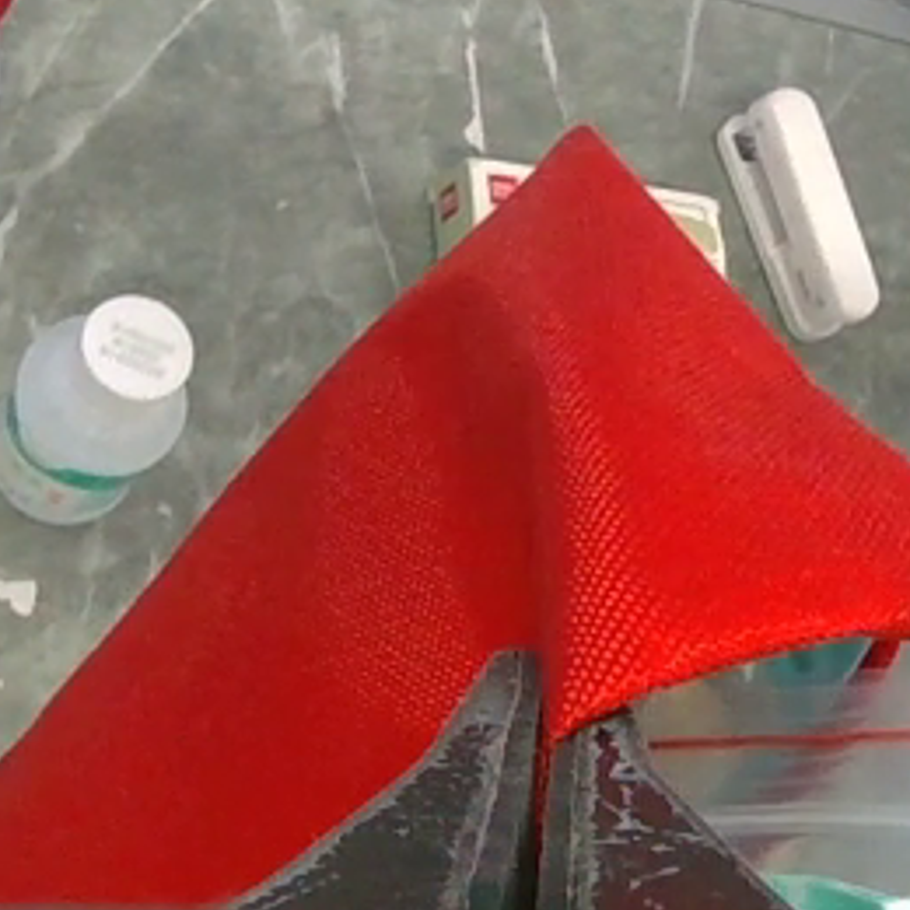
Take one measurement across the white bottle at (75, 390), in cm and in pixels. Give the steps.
Real span: about 4.3 cm
Endpoints: (32, 347), (148, 463)
Span in the image = sqrt((148 - 32)^2 + (463 - 347)^2) = 164 px
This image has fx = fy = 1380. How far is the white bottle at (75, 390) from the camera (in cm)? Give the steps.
Depth = focal length * real span / span in the image = 1380 * 4.3 / 164 = 36.2 cm
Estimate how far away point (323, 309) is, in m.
0.494
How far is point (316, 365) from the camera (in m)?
0.488
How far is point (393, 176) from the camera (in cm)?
52.2
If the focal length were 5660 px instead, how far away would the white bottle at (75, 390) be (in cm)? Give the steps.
Depth = focal length * real span / span in the image = 5660 * 4.3 / 164 = 148.4 cm
